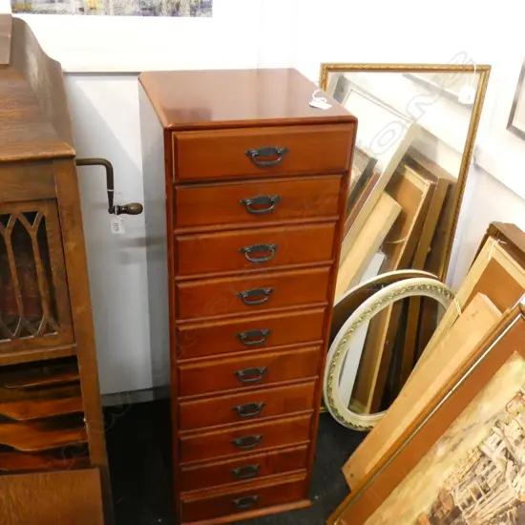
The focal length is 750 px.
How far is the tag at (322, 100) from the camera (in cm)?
170.9
